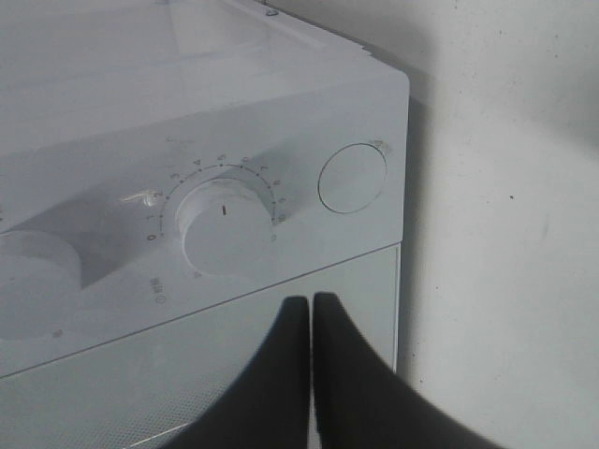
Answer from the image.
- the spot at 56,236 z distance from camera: 16.5 centimetres
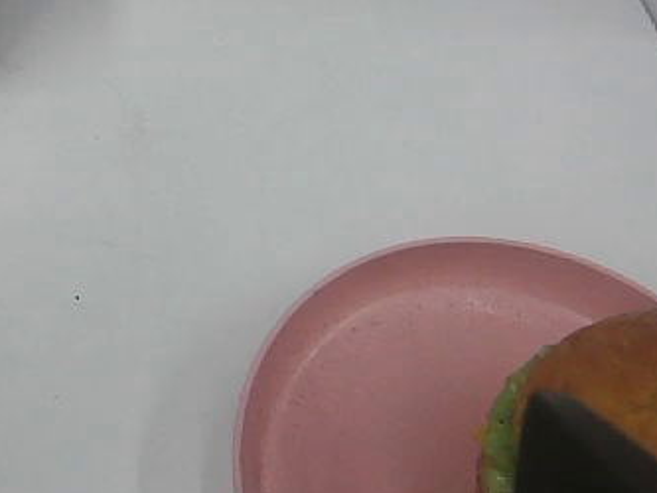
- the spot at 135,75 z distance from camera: 52.9 centimetres
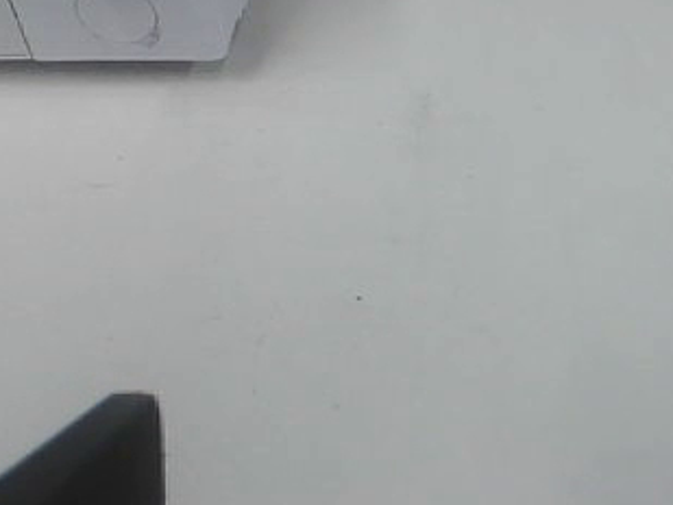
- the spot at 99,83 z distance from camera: 53.7 centimetres
